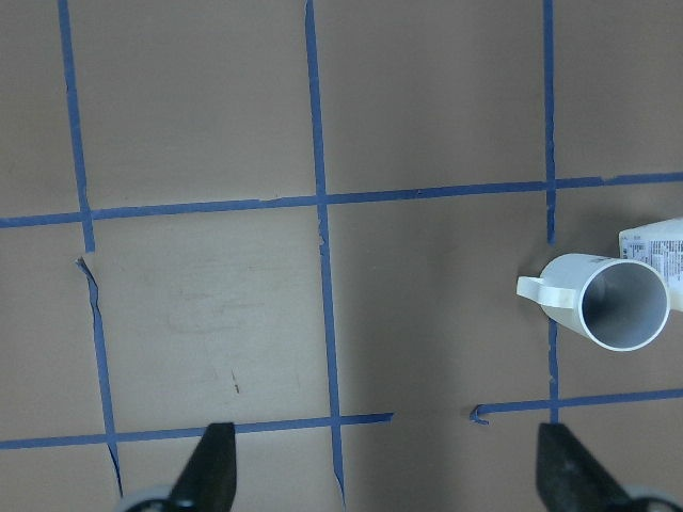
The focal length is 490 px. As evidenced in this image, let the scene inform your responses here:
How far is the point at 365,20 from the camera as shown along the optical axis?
1.616ft

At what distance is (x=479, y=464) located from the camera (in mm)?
545

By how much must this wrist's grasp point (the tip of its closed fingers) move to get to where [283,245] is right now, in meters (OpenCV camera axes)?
(-0.077, -0.068, 0.353)

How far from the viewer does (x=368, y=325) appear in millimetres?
525

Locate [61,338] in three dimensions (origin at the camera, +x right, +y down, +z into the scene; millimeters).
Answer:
(-298, 87, 515)

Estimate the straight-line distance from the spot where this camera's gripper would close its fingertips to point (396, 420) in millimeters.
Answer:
398

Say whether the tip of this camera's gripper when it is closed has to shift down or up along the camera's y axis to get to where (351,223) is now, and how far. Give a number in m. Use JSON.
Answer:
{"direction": "up", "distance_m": 0.091}

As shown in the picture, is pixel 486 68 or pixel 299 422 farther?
pixel 299 422

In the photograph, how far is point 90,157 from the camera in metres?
0.498

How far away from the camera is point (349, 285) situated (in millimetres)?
520

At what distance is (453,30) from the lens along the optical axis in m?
0.496

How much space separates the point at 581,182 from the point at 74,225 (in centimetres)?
52.6

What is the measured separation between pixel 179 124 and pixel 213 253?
134mm

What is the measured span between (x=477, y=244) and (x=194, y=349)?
1.043 ft

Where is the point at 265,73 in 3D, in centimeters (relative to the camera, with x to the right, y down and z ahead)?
(-8.1, -18.3, 49.5)

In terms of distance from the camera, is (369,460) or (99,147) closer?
(99,147)

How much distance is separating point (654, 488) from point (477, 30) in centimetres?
53.9

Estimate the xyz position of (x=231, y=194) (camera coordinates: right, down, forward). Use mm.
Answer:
(-118, -62, 506)

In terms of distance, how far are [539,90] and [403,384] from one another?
1.111 feet

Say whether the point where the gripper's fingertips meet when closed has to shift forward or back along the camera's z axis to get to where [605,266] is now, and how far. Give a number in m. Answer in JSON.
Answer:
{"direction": "forward", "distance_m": 0.270}

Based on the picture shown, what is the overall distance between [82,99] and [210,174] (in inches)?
5.71

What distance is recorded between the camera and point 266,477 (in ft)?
1.765

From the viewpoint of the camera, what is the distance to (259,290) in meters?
0.517

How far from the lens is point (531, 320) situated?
1.742 feet
